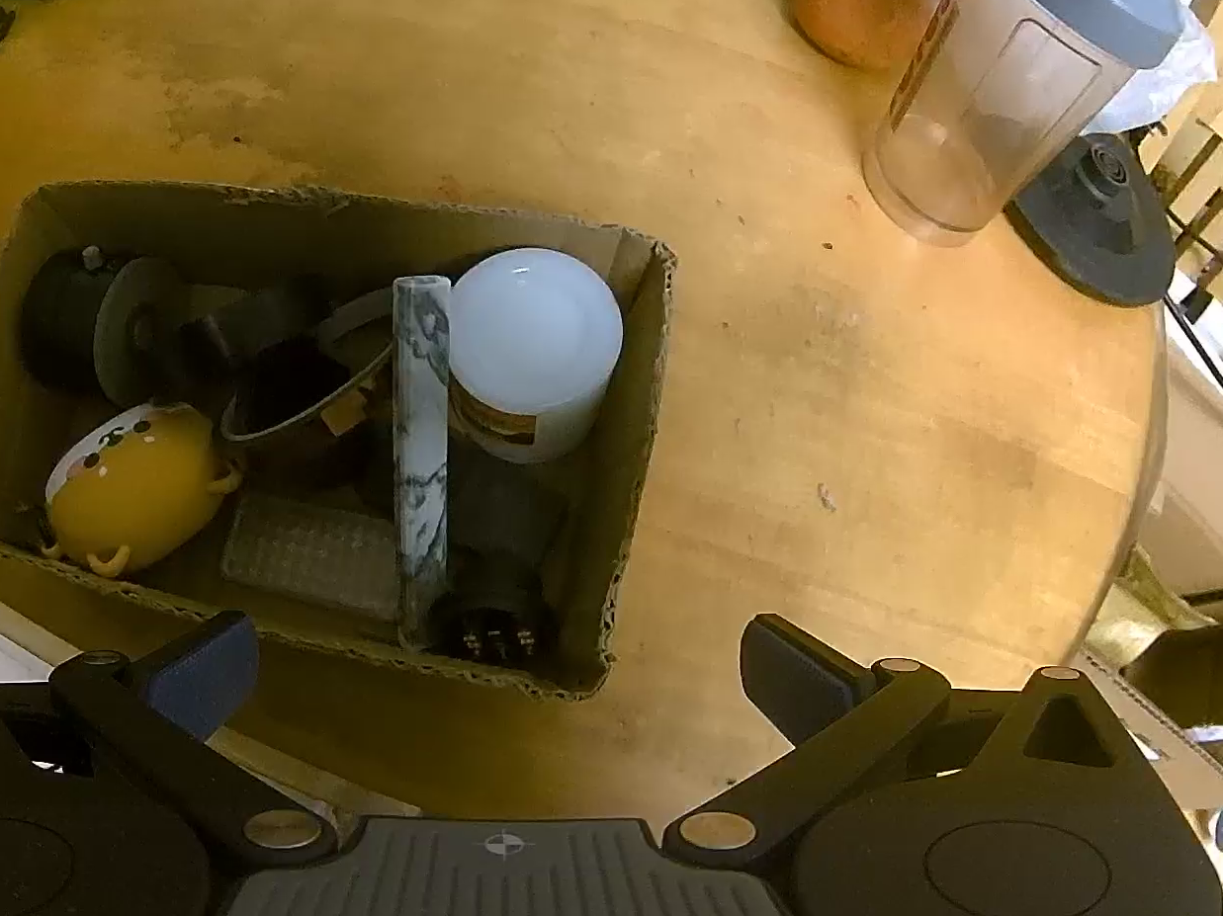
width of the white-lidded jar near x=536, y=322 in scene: 0.050m
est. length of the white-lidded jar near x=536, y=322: 0.071m
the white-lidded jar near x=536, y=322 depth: 0.220m
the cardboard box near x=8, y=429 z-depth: 0.236m
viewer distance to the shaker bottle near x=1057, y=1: 0.160m
